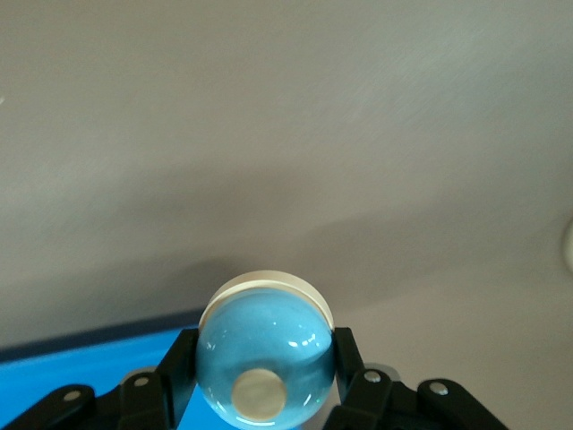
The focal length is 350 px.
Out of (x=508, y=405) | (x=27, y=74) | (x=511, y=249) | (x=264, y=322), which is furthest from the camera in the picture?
(x=508, y=405)

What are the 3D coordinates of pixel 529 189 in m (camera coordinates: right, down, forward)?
(0.163, -0.018, 0.232)

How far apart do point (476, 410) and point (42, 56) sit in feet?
0.92

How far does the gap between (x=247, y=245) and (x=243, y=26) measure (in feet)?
0.45

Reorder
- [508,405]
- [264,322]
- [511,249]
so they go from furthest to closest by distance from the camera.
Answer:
[508,405] → [511,249] → [264,322]

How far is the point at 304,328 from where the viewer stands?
0.425 ft

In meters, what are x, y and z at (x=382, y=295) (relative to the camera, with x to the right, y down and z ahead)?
(0.066, 0.056, 0.244)

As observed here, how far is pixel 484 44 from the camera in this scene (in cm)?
21.3

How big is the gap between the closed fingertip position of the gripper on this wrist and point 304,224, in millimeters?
91

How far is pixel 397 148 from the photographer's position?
8.84 inches

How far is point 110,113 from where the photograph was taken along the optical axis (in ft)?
0.72

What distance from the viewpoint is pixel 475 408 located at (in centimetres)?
9.5

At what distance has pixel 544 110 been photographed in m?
0.22

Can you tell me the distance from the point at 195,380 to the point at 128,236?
0.413 feet

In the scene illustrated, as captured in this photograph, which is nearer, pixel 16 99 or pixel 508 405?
pixel 16 99

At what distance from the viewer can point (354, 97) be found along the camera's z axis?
0.22 meters

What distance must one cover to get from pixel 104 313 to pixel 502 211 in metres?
0.28

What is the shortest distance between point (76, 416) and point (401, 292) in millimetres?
203

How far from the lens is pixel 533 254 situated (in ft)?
0.79

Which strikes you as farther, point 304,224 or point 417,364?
point 417,364

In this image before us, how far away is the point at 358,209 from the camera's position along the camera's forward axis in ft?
0.76

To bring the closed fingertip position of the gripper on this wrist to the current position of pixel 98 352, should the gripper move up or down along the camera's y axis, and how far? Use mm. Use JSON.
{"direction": "down", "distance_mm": 32}

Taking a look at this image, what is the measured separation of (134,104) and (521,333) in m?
0.31

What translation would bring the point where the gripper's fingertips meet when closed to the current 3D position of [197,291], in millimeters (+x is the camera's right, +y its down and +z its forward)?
(-53, -7, 77)

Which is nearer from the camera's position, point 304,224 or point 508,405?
point 304,224

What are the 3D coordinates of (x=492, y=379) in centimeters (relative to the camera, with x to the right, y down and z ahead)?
(15.4, 12.3, 25.9)

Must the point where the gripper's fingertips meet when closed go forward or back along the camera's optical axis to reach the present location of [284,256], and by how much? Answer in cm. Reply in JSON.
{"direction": "forward", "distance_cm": 7.4}
